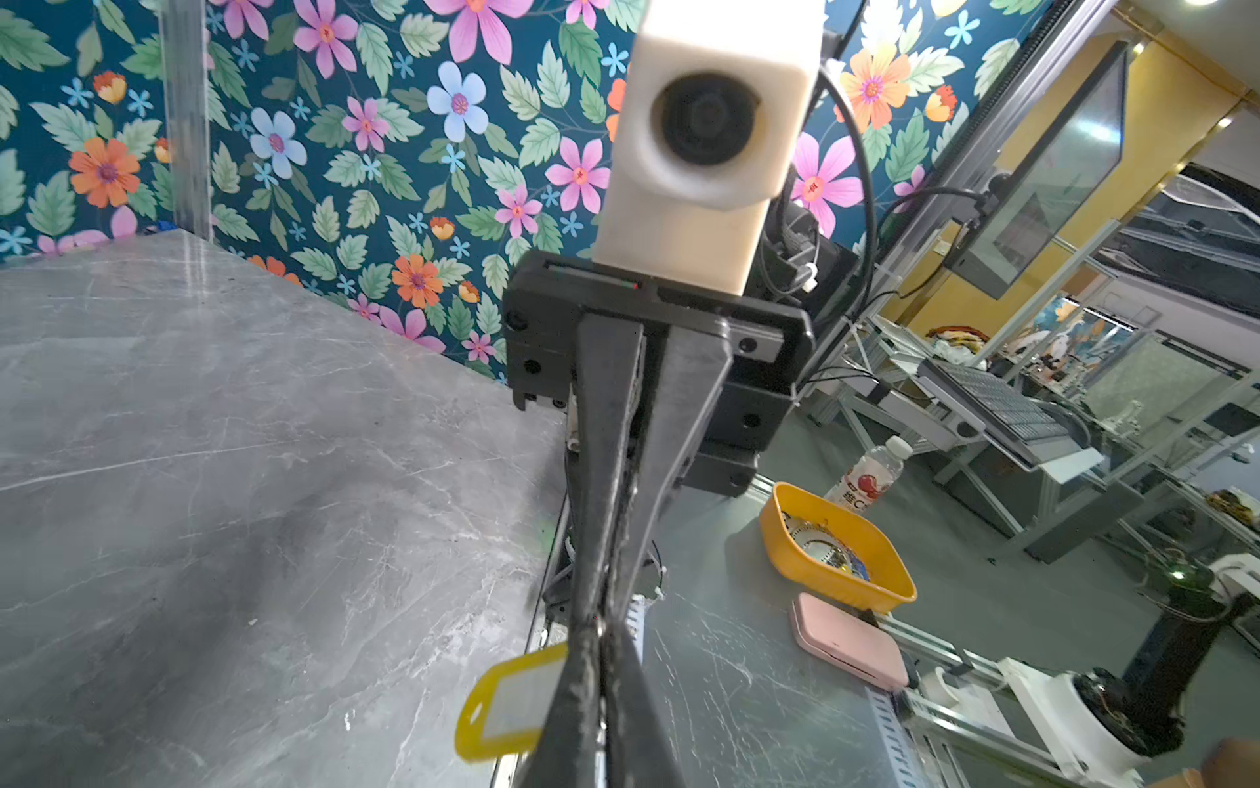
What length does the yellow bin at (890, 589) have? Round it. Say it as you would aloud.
Twenty-six centimetres
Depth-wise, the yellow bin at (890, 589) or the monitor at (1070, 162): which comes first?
The monitor
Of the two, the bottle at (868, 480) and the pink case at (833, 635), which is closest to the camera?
The pink case
